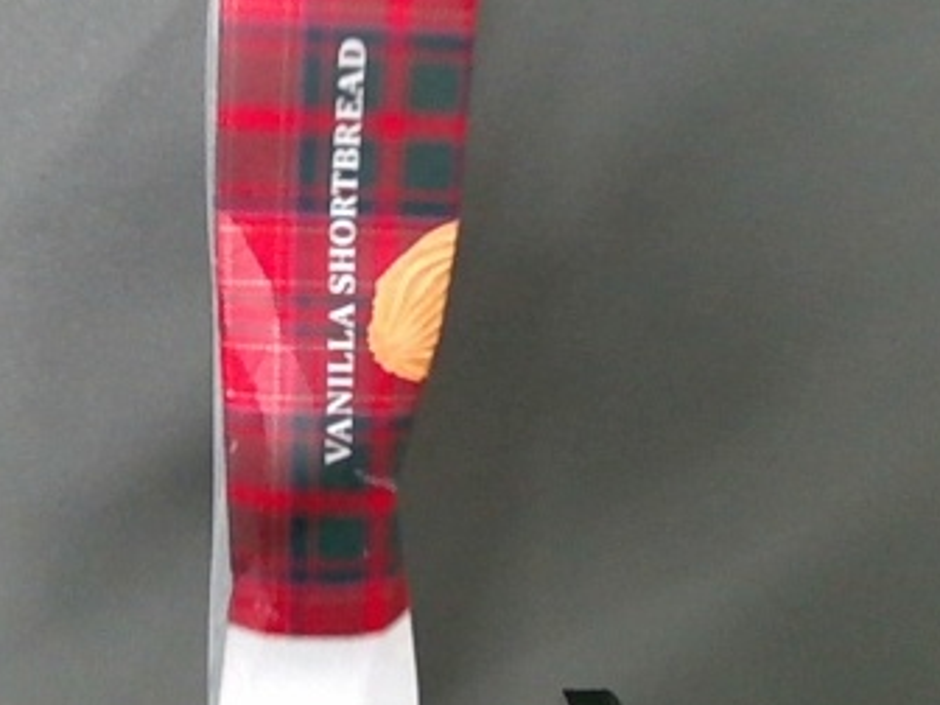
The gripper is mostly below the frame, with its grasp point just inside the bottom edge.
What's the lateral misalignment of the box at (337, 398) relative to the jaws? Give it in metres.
0.016 to the right
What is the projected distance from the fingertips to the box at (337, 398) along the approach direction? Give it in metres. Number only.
0.028
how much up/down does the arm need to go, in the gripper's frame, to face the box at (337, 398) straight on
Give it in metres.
0.041 up
